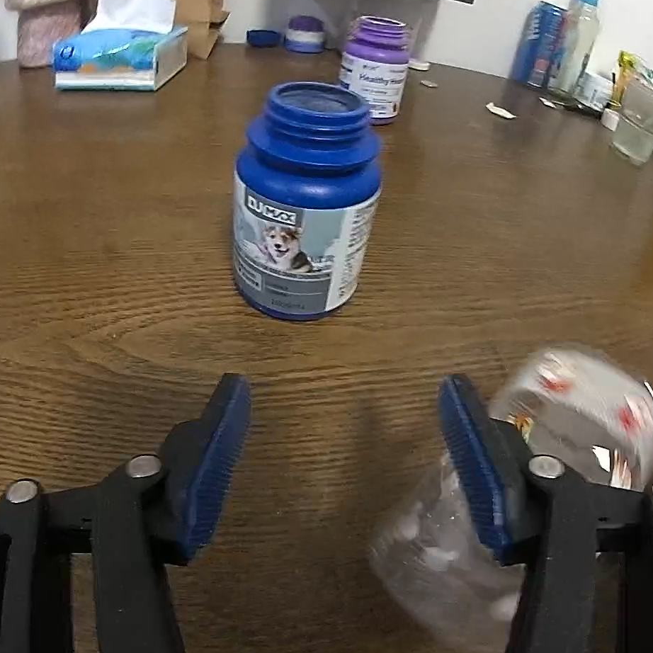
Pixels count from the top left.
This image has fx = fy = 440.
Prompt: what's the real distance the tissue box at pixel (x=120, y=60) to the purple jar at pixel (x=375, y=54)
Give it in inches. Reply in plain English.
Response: The estimated distance from the purple jar at pixel (x=375, y=54) to the tissue box at pixel (x=120, y=60) is 10.3 in.

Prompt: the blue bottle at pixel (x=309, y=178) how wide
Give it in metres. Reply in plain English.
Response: Edge to edge, the blue bottle at pixel (x=309, y=178) spans 0.059 m.

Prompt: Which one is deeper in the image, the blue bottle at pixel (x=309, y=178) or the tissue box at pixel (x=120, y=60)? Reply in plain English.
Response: Ranking the tissue box at pixel (x=120, y=60) and the blue bottle at pixel (x=309, y=178) by depth, the farther comes out as the tissue box.

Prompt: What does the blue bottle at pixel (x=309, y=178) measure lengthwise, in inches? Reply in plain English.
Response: Tip to tip, the blue bottle at pixel (x=309, y=178) measures about 4.2 in.

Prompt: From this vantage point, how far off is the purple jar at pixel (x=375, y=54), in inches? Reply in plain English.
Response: The depth of the purple jar at pixel (x=375, y=54) is 14.0 in.

